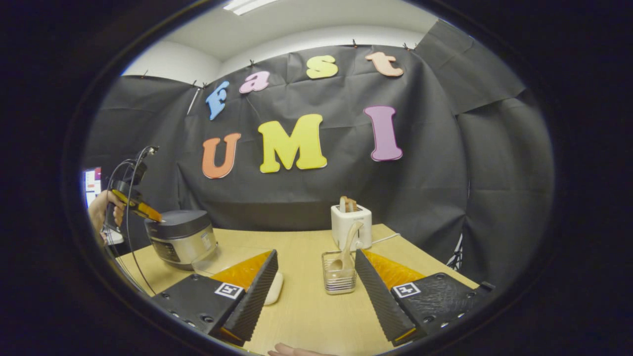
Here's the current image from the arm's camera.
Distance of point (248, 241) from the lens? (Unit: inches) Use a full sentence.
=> Along the camera's viewing axis, point (248, 241) is 26.9 inches out.
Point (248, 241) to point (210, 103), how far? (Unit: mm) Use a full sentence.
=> The distance from point (248, 241) to point (210, 103) is 1204 millimeters.
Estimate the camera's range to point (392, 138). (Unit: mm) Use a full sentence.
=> In this image, the depth of point (392, 138) is roughly 655 millimeters.
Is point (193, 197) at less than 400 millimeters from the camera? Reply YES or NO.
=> NO
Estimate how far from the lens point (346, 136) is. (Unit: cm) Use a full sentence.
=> From the viewpoint of this photo, point (346, 136) is 71.3 centimeters away.
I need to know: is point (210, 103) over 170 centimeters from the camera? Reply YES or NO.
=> NO
